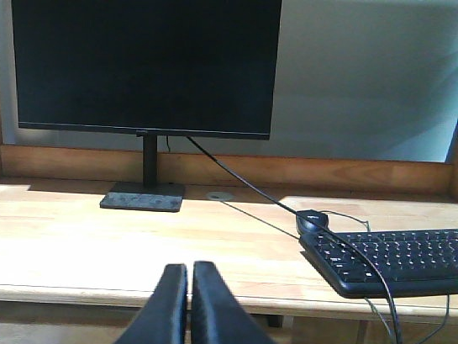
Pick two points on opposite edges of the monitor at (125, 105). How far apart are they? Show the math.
Actual span ≈ 53.4 cm
Endpoints: (18, 105), (272, 105)
Apparent span = 272 − 18 = 254 px
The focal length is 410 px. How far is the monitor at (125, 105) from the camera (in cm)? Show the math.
Depth = focal length × actual span ÷ apparent span = 410 × 53.4 ÷ 254 = 86.2 cm
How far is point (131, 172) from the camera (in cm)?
105.6
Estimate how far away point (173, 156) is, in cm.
104.7
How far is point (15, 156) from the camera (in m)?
1.058
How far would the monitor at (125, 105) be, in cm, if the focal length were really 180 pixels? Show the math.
Depth = focal length × actual span ÷ apparent span = 180 × 53.4 ÷ 254 = 37.8 cm
